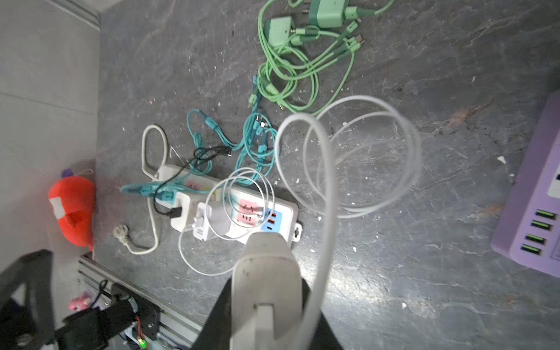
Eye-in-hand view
- What distance is point x=382, y=225 from the camera at? A rough figure will do.
- Approximately 25cm.
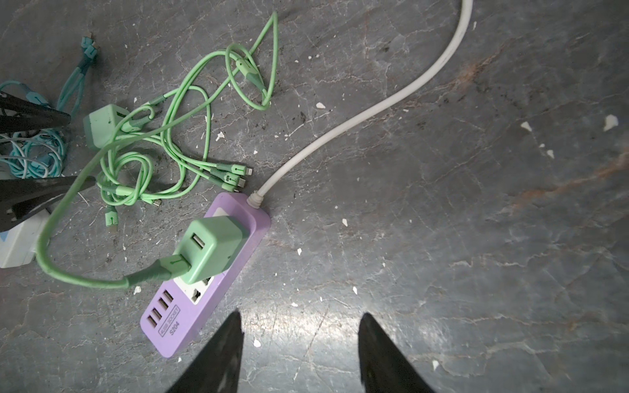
- What distance is point x=519, y=284 from the camera at? A rough figure will do.
- Approximately 16cm.
